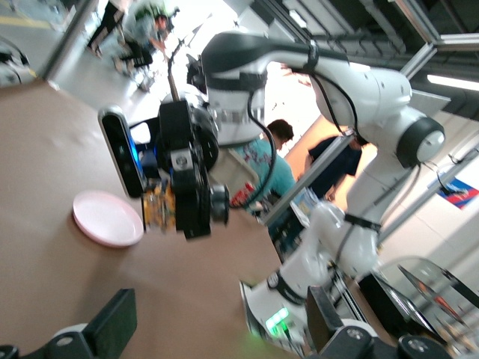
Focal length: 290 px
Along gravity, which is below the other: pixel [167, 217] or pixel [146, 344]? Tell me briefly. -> Of pixel [167, 217] and pixel [146, 344], pixel [146, 344] is lower.
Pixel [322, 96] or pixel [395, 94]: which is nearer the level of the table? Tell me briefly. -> The one that's lower is pixel [322, 96].
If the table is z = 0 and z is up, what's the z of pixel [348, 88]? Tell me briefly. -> Measured up from the table, pixel [348, 88] is at 615 millimeters.
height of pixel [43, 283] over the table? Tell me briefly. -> Measured up from the table, pixel [43, 283] is at 0 millimeters.
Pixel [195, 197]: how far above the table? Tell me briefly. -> Pixel [195, 197] is 358 millimeters above the table.
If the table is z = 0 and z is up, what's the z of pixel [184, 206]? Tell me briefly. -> Relative to the table, the height of pixel [184, 206] is 340 millimeters.
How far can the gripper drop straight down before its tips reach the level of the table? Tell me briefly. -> To bring its tips level with the table, the hand must descend 399 millimeters.
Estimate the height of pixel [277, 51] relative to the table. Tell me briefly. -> Measured up from the table, pixel [277, 51] is at 572 millimeters.
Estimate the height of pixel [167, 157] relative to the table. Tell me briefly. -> Measured up from the table, pixel [167, 157] is at 367 millimeters.
